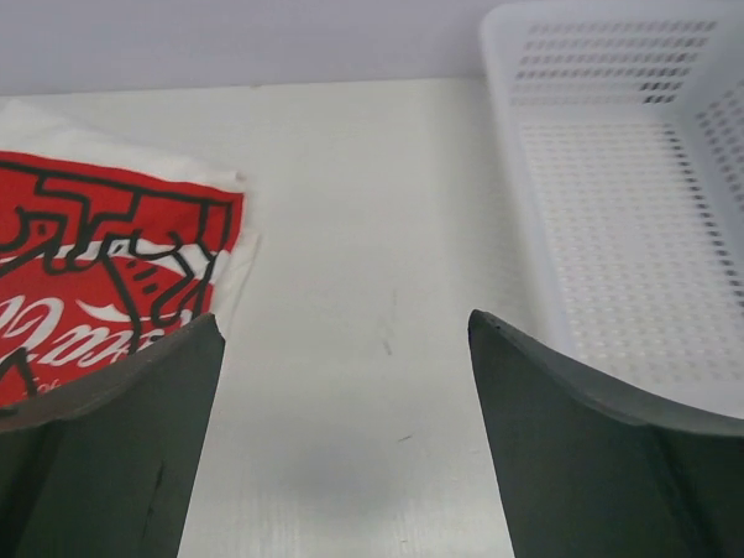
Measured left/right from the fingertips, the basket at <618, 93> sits 26 centimetres right.
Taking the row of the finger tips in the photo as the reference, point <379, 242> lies above it.
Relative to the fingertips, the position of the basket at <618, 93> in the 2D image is higher.
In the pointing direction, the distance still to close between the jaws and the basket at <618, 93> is 34 centimetres.
